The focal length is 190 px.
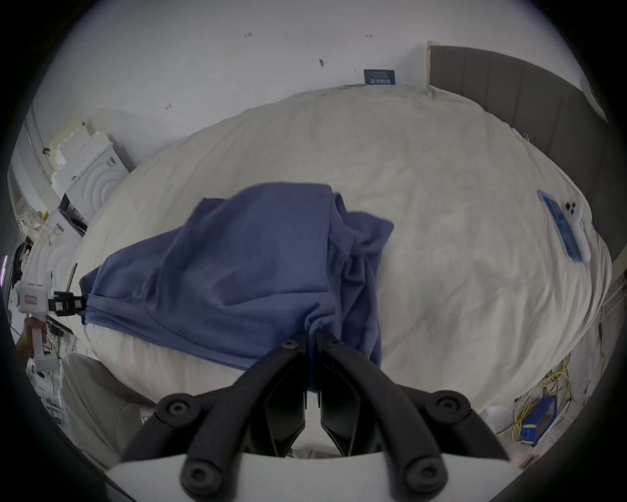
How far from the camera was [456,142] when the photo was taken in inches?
9.97

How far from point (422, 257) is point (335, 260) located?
86 millimetres

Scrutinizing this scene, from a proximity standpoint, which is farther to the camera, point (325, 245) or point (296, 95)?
point (296, 95)

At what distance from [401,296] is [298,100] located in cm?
85.9

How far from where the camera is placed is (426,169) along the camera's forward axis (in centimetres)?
22.6

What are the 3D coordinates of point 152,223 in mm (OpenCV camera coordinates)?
(-339, -59, 289)

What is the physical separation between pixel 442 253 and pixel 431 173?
13.8cm

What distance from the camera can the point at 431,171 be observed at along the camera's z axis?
222 millimetres

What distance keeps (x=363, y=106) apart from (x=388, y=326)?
0.564 meters

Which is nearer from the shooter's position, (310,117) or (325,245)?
(325,245)

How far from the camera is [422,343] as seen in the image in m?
0.121

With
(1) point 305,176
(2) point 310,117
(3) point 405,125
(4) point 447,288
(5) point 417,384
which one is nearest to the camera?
(5) point 417,384

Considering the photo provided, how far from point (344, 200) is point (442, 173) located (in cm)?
16.1

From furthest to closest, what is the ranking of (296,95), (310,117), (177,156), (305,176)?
1. (296,95)
2. (177,156)
3. (310,117)
4. (305,176)

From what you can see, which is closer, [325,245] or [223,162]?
[325,245]

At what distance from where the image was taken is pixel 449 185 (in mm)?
202

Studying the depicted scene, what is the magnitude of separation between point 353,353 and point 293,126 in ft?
1.572

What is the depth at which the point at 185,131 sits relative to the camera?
0.877 metres

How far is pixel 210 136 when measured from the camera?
576 millimetres

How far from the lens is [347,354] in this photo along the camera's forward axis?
0.248 ft

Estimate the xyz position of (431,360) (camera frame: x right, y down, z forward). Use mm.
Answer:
(93, 86, 111)

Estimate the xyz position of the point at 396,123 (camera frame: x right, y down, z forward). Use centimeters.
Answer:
(18.3, -28.3, 32.2)

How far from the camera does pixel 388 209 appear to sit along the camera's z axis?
0.654ft
